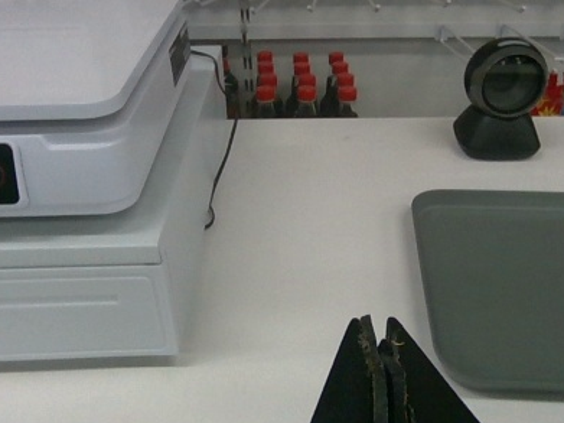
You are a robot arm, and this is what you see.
**Question:** Of the two, the point at (230, 48) and the point at (9, 259), which one is farther back?
**Answer:** The point at (230, 48)

**Question:** Give me the depth of the point at (457, 314).
**Answer:** Approximately 0.446 m

**Question:** Range to the point at (227, 329)?
**Answer:** Approximately 0.446 m

**Question:** distance from the point at (511, 227) to the point at (310, 16)?
**Answer:** Approximately 0.732 m

**Question:** Which is nearest the camera out of the point at (511, 227) and the point at (310, 16)?
**Answer:** The point at (511, 227)

**Question:** Measure the point at (406, 246) to the point at (9, 259), straight line.
**Answer:** Approximately 0.326 m

**Question:** Is distance camera to the point at (406, 246) smaller than 0.94 m? Return a boolean.
**Answer:** True

